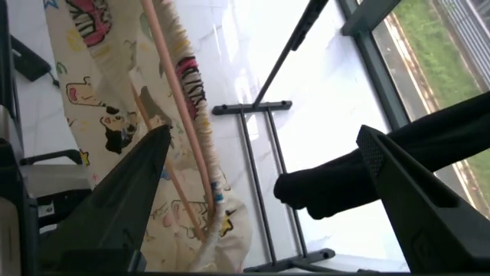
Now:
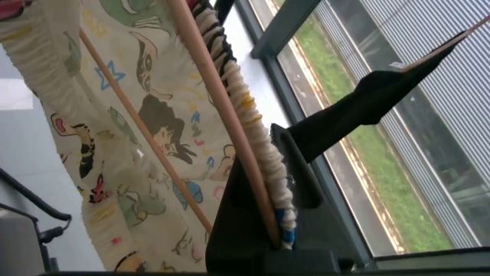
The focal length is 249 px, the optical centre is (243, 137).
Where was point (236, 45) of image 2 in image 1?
[324, 21]
